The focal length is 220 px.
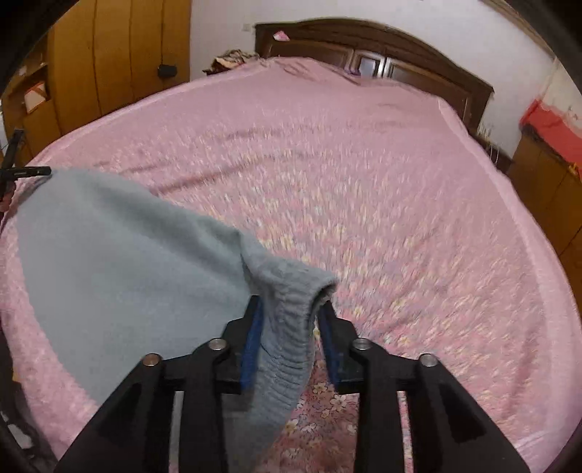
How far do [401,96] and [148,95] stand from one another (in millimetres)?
2276

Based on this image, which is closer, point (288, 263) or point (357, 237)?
point (288, 263)

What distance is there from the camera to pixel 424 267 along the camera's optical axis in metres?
0.196

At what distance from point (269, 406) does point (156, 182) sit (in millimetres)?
282

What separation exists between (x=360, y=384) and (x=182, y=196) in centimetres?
24.9

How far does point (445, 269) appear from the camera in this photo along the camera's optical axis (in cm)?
19.6

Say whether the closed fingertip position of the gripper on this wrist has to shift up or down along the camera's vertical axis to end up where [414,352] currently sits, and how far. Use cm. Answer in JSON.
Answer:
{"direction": "down", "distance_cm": 5.0}

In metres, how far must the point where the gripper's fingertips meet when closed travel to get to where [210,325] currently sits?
0.061

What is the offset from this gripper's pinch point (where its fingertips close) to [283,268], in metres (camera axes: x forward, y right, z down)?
(-0.007, -0.006, -0.023)

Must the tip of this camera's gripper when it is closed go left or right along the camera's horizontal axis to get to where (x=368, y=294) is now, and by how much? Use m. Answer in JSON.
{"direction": "right", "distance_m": 0.063}

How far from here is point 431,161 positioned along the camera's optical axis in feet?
1.218

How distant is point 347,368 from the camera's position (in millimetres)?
67

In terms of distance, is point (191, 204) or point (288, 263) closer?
point (288, 263)

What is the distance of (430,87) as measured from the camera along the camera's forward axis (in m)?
1.072

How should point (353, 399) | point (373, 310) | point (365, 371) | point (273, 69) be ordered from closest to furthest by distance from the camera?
point (365, 371) < point (353, 399) < point (373, 310) < point (273, 69)

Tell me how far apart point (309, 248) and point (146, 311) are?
5.83 inches

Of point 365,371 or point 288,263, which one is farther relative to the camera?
point 288,263

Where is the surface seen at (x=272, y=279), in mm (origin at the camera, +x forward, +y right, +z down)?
(122, -11, 20)

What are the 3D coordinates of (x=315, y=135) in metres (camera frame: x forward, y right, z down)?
(0.361, 0.042, -0.194)

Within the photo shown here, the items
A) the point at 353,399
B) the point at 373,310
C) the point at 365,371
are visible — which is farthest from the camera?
the point at 373,310

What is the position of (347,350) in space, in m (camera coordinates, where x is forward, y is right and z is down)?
(0.075, 0.021, 0.040)

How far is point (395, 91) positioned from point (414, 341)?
54.13 inches

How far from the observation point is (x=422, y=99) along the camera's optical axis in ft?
3.141

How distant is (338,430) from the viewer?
0.103 meters

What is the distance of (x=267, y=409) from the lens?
0.101 meters

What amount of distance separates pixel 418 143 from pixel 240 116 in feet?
1.362

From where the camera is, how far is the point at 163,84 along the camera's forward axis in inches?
62.60
